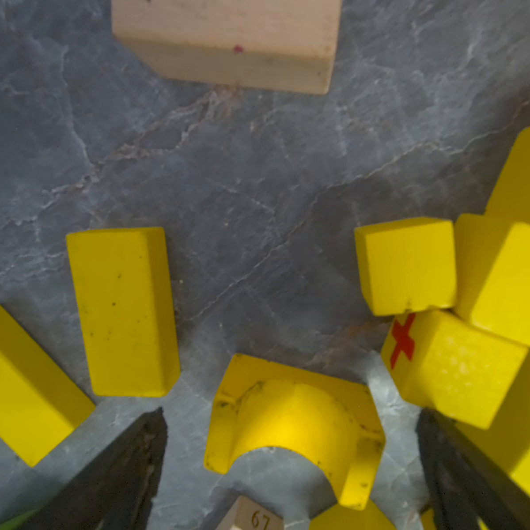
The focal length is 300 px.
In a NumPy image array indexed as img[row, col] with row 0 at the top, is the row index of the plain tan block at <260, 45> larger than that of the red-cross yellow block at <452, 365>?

no

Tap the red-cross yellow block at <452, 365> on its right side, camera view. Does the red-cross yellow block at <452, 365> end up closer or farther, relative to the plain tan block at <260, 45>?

closer

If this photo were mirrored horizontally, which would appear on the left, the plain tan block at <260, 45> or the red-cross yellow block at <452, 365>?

the red-cross yellow block

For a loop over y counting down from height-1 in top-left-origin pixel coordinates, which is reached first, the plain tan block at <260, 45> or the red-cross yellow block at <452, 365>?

the red-cross yellow block

